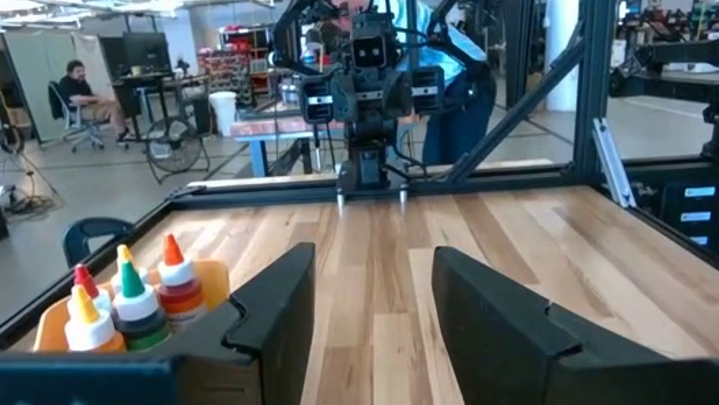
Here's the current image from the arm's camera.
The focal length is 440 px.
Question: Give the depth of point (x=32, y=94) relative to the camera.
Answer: about 405 cm

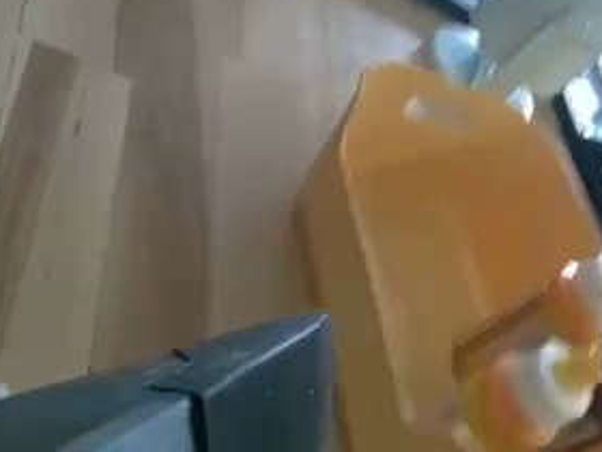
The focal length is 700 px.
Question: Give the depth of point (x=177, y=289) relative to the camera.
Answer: about 29 cm

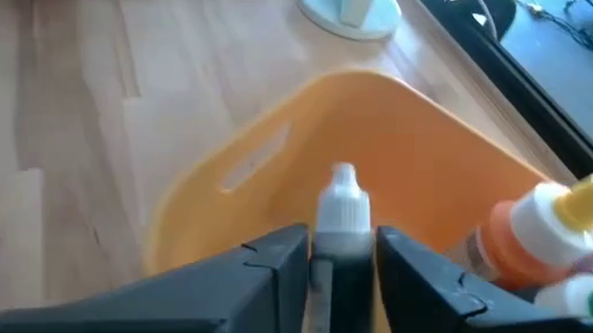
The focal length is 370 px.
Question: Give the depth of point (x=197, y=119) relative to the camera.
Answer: about 24 cm

